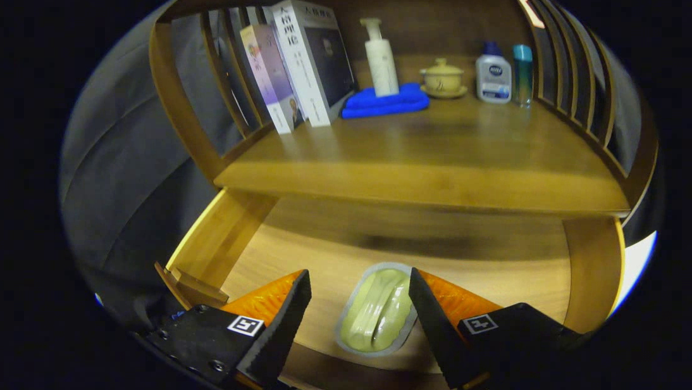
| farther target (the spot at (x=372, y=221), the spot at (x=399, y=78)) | the spot at (x=399, y=78) |
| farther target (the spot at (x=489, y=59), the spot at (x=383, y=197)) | the spot at (x=489, y=59) |
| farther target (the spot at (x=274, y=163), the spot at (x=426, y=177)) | the spot at (x=274, y=163) |
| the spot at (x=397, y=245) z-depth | 23.8 centimetres |
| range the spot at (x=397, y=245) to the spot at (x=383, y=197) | 10.8 centimetres |
